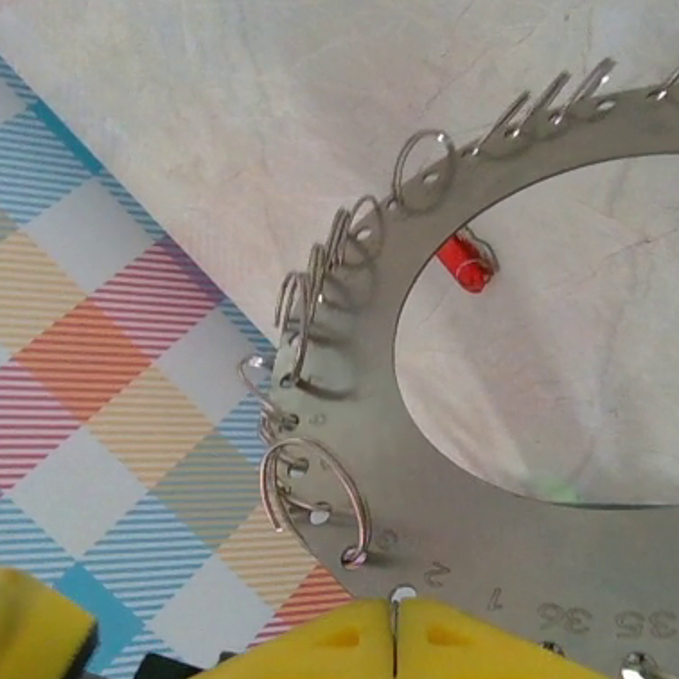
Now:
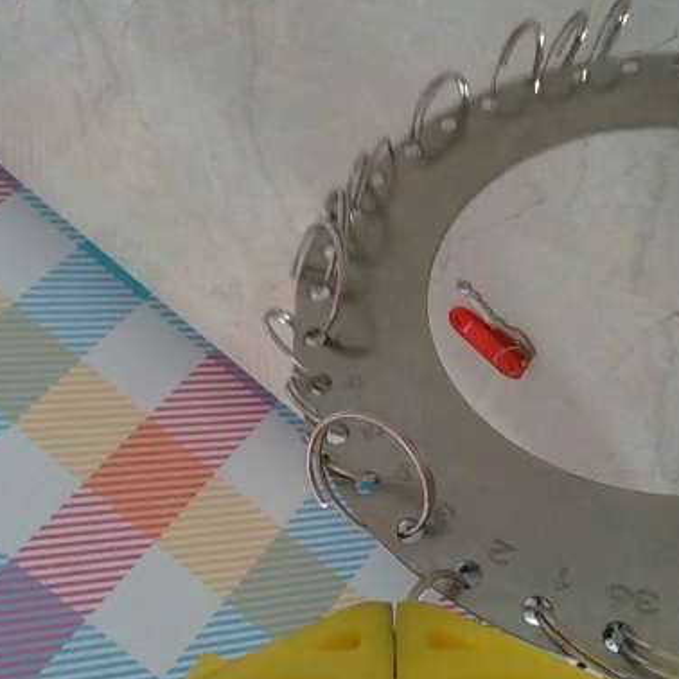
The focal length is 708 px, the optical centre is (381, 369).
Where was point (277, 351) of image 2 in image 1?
[231, 244]
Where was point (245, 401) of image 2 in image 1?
[191, 294]
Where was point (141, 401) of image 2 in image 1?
[81, 280]
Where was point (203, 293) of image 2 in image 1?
[161, 172]
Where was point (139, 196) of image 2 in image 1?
[103, 55]
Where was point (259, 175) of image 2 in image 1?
[239, 44]
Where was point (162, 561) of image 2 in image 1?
[88, 444]
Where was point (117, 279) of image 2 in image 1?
[67, 148]
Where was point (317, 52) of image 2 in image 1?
out of view
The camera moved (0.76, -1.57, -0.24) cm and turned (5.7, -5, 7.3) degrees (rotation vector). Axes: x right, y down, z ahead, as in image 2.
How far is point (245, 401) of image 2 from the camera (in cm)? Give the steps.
Match in image 1: (191, 294)
Lens distortion: small
Without the rotation = (191, 294) rotated by (-5.7, 5, -7.3) degrees = (253, 386)
Shift in y = 386 - 401 = -15 px
Pixels from centre = 386 - 369 = 17 px
Depth = (focal length * move down - pixels from centre * move ahead) / shift = (708 * (-1.57) - 17 * (-0.24)) / (-15) = (-1111.56 - (-4.08)) / (-15) = -1107.48 / (-15) = 73.8 cm
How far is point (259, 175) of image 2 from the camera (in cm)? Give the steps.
Match in image 1: (239, 44)
Lens distortion: small
Without the rotation = (239, 44) rotated by (-5.7, 5, -7.3) degrees = (273, 145)
Shift in y = 145 - 175 = -30 px
Pixels from centre = 145 - 369 = -224 px
Depth = (focal length * move down - pixels from centre * move ahead) / shift = (708 * (-1.57) - (-224) * (-0.24)) / (-30) = (-1111.56 - 53.76) / (-30) = -1165.32 / (-30) = 38.8 cm
